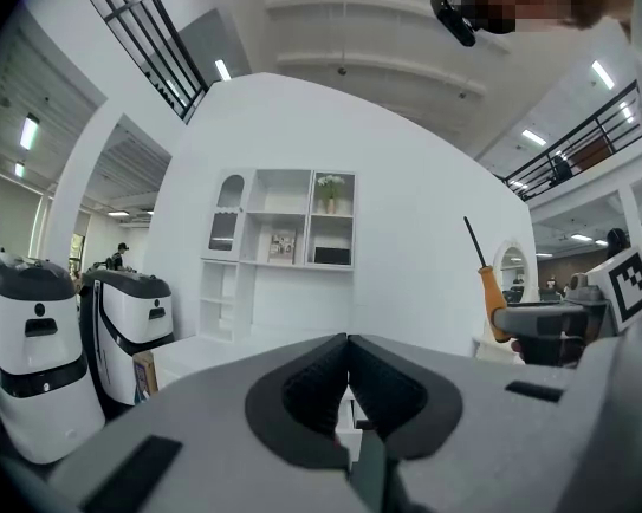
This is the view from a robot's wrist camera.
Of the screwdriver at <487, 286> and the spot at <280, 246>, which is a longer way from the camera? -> the spot at <280, 246>
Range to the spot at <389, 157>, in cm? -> 132.6 cm
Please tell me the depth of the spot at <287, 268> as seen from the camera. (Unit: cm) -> 126.6 cm
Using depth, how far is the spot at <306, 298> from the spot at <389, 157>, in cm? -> 132.6 cm
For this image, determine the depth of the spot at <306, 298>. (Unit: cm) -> 122.7 cm
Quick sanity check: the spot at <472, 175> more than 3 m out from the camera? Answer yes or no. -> no
